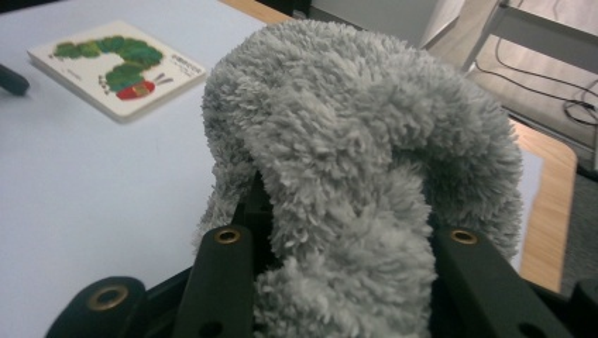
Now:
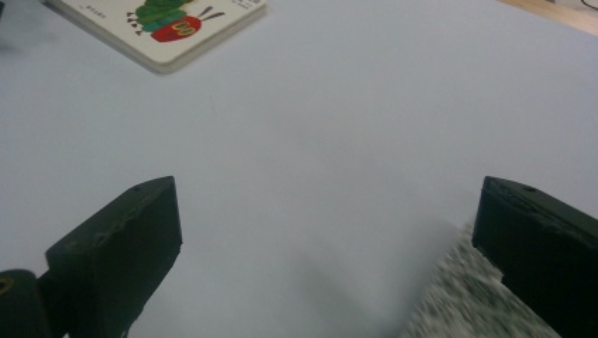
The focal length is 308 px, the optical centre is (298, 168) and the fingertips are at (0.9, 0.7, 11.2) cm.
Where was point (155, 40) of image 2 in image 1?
[119, 98]
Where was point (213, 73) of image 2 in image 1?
[160, 124]
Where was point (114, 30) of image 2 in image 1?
[88, 90]
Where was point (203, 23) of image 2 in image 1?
[156, 86]
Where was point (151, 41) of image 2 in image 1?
[116, 99]
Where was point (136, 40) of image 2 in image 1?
[104, 98]
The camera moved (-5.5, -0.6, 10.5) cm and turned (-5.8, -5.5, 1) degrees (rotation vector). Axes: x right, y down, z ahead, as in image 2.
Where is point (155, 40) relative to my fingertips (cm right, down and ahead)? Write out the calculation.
Match in image 1: (119, 98)
Lens distortion: small
Without the rotation = (119, 98) rotated by (5.8, 5.5, -1) degrees = (151, 72)
Disparity in y = 72 - 40 = 32 px
Pixels from centre = 72 - 168 = -96 px
Depth = (focal length · move down - pixels from centre · move ahead) / disparity = (308 · (-0.6) - (-96) · 10.5) / 32 = (-184.8 - (-1008)) / 32 = 823.2 / 32 = 25.7 cm
Right of the camera ≈ -12.1 cm
Down from the camera ≈ -10.9 cm
From the fingertips = (right, down, depth) - fingertips = (-12.1, -10.9, 25.7) - (0.9, 0.7, 11.2) = (-13.0, -11.6, 14.5) cm
If I closed now, would that point be between the fingertips? no
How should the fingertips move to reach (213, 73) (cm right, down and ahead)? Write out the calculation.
Match in image 1: (160, 124)
Lens distortion: small
Without the rotation = (160, 124) rotated by (5.8, 5.5, -1) degrees = (191, 96)
Disparity in y = 96 - 73 = 23 px
Pixels from centre = 96 - 168 = -72 px
Depth = (focal length · move down - pixels from centre · move ahead) / disparity = (308 · (-0.6) - (-72) · 10.5) / 23 = (-184.8 - (-756)) / 23 = 571.2 / 23 = 24.8 cm
Right of the camera = (x - centre x) · depth / focal length = (213 - 298) · 24.8 / 308 = -6.8 cm
Down from the camera = (y - centre y) · depth / focal length = (73 - 168) · 24.8 / 308 = -7.6 cm
From the fingertips = (right, down, depth) - fingertips = (-6.8, -7.6, 24.8) - (0.9, 0.7, 11.2) = (-7.7, -8.3, 13.6) cm
If I closed now, would that point be between the fingertips? no
